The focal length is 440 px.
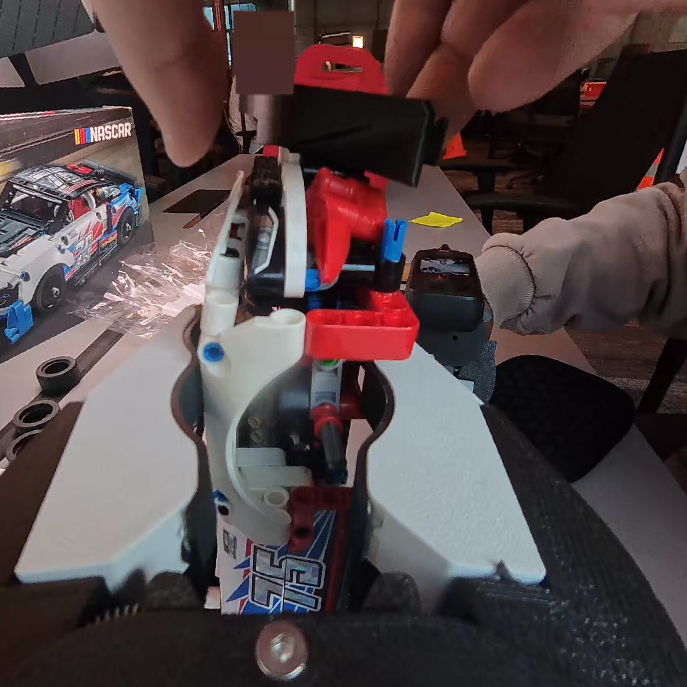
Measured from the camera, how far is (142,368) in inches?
3.78

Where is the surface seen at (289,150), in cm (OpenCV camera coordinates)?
(-1.6, -5.0, 11.3)

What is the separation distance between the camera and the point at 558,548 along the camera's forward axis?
0.070m

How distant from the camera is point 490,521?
0.238 ft

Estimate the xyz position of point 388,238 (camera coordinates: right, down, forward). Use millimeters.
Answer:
(9, -24, 103)

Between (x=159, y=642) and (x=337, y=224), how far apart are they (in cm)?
8.4

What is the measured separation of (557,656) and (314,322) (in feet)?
0.219

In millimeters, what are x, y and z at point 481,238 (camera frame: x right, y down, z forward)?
(239, -192, 845)

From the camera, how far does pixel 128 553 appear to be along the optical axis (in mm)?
59

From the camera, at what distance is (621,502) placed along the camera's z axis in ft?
1.235

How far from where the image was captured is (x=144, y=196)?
63.4 cm

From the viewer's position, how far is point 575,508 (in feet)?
0.252

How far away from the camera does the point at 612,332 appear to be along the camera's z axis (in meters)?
2.084

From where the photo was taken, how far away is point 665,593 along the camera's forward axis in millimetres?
314
